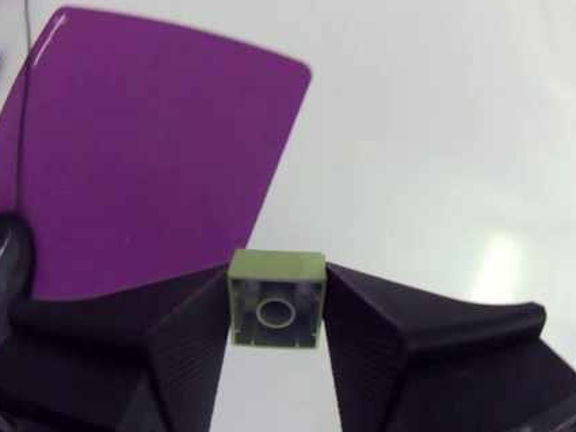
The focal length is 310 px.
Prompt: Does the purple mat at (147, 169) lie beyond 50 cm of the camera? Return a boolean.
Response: False

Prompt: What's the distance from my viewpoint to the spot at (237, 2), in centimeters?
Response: ~19.2 cm

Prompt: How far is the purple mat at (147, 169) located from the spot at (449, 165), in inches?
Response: ~8.4 in

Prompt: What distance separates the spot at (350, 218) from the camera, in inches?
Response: ~7.8 in

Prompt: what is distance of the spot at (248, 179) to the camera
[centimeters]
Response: ~19.1 cm

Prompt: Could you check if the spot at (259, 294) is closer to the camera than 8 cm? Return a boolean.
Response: False

